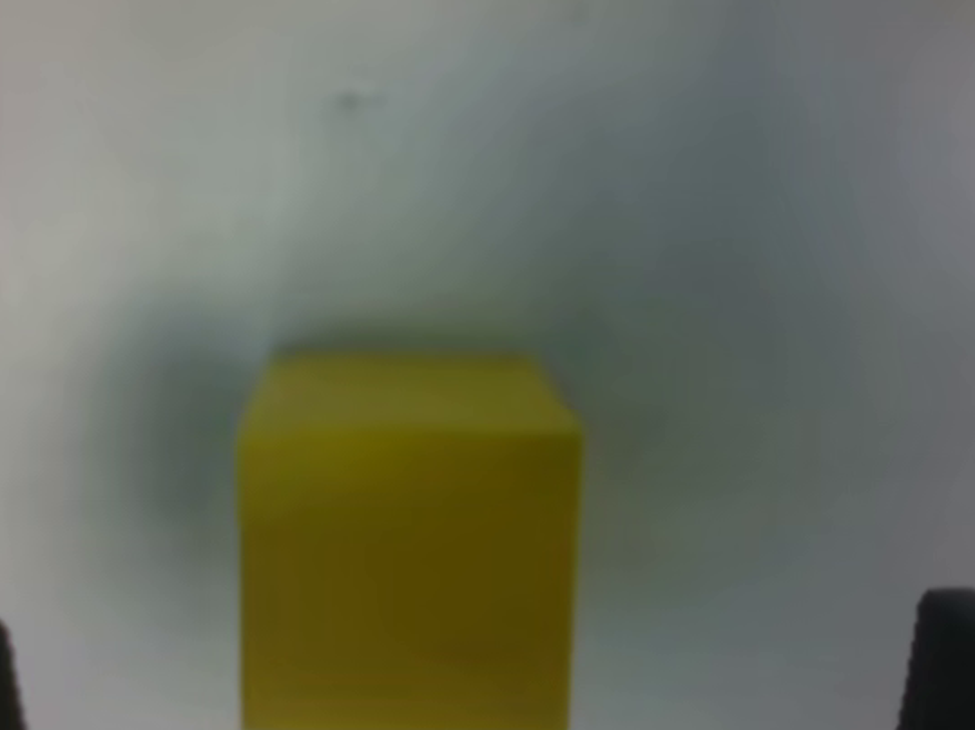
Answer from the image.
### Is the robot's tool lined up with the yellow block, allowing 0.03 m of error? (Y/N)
Y

